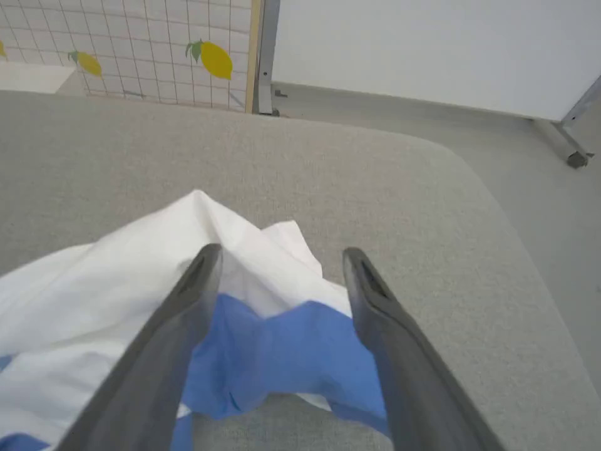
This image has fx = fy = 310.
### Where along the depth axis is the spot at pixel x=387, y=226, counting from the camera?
31.0 centimeters

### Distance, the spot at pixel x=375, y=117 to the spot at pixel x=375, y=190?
87.2 centimeters

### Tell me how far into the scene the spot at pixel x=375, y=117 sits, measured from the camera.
111.8 centimeters

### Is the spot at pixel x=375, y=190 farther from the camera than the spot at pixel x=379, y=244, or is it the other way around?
The spot at pixel x=375, y=190

